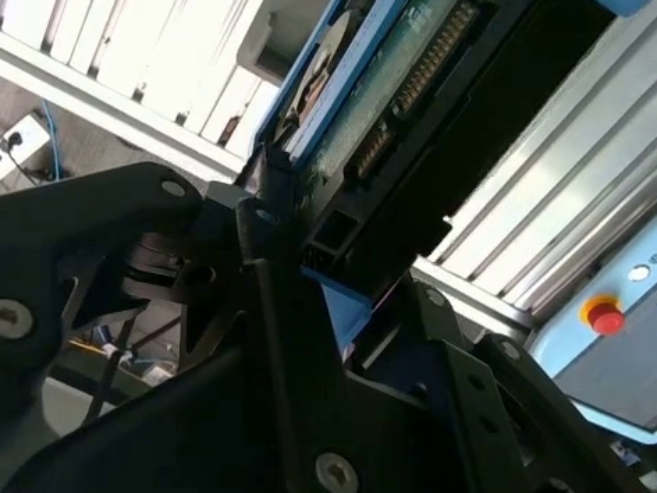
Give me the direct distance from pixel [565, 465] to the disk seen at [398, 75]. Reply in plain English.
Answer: The distance is about 0.079 meters.
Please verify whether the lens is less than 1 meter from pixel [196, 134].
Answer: Yes
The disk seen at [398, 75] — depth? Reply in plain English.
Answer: I'd say 0.111 meters.
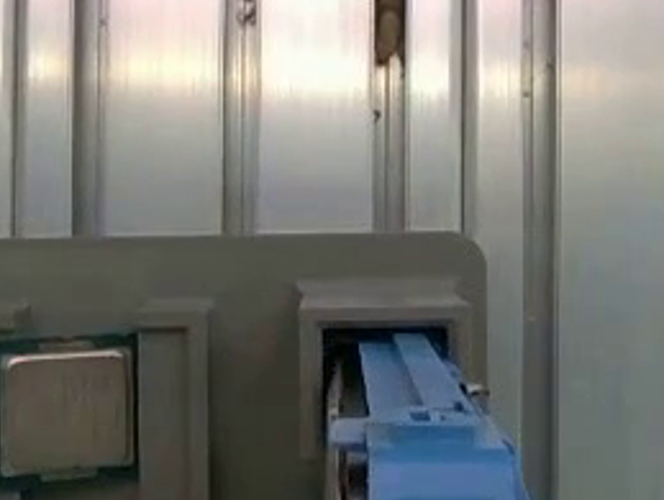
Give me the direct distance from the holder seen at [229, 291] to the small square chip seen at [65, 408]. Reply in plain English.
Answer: The distance is about 0.049 meters.
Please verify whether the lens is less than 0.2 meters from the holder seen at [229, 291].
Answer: No
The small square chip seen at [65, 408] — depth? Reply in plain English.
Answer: I'd say 0.256 meters.
